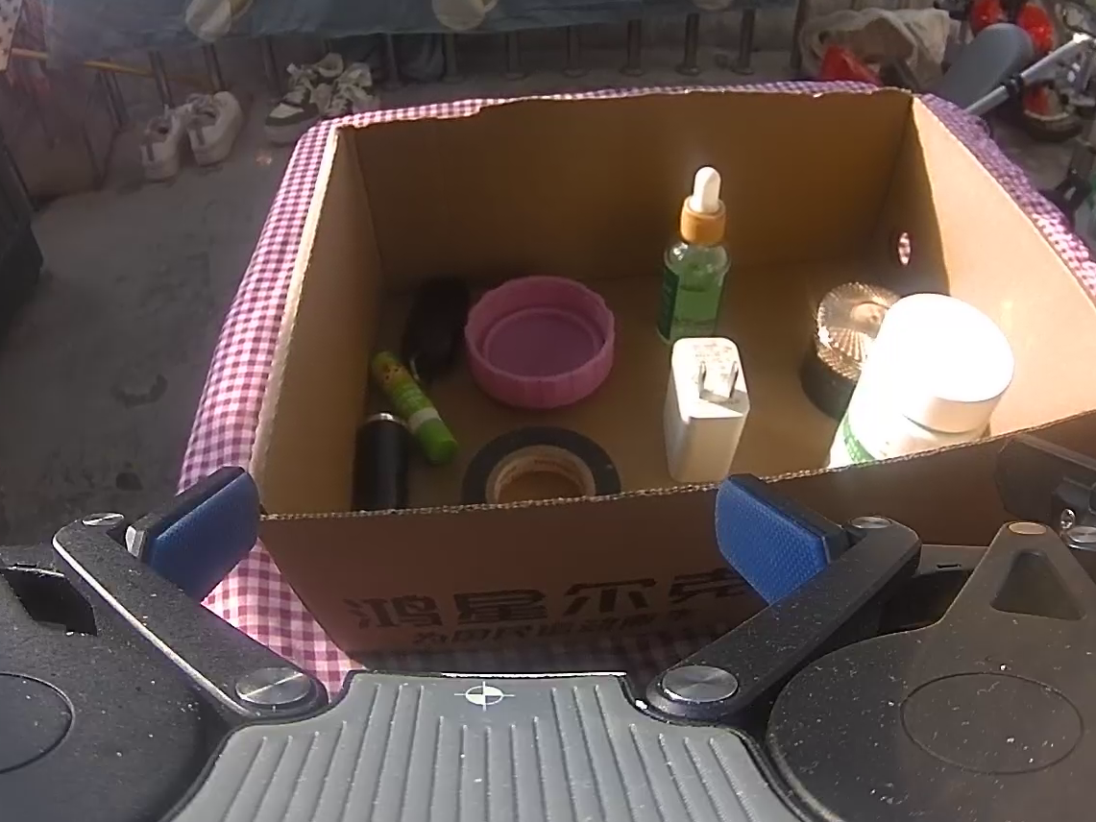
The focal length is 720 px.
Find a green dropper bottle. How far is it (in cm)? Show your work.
Pixel: (695, 272)
Opposite edges: (665, 252), (729, 258)
Apparent size = √((729 − 665)² + (258 − 252)²) = 64 px
Physical size ≈ 2.9 cm
Distance = focal length × physical size ÷ apparent size = 720 × 2.9 ÷ 64 = 32.6 cm
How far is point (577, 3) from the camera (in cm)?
147.8
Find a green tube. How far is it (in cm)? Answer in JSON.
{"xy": [412, 407], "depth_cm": 31.7}
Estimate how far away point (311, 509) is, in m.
0.225
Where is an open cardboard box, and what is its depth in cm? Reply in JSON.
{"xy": [534, 597], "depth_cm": 21.3}
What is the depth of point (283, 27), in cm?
147.6
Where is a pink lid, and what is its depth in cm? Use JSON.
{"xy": [539, 339], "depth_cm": 35.0}
